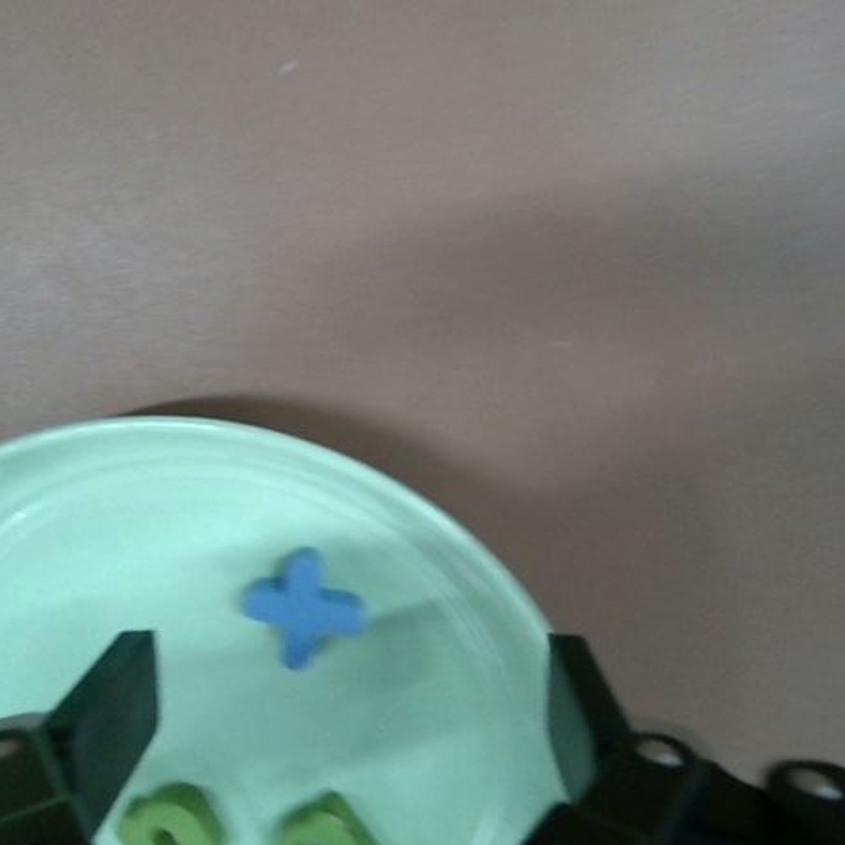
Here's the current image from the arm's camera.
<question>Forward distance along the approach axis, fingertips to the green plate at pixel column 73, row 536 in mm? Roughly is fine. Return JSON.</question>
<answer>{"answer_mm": 27}</answer>
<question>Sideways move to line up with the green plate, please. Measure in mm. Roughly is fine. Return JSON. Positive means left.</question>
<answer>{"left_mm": 73}</answer>
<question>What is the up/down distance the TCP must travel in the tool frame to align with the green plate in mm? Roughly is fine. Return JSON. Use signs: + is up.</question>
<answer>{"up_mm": 26}</answer>
